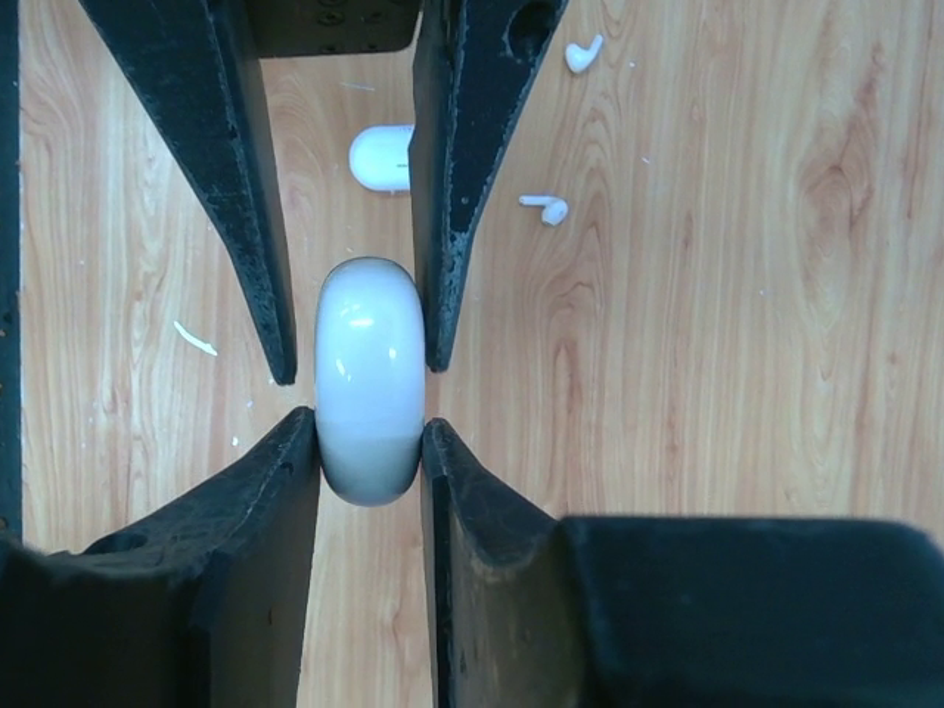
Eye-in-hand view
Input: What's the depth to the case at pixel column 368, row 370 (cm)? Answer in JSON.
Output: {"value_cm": 12.3}
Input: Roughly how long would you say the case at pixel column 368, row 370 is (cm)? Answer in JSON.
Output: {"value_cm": 5.1}
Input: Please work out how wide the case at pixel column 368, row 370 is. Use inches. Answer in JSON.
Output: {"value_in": 0.9}
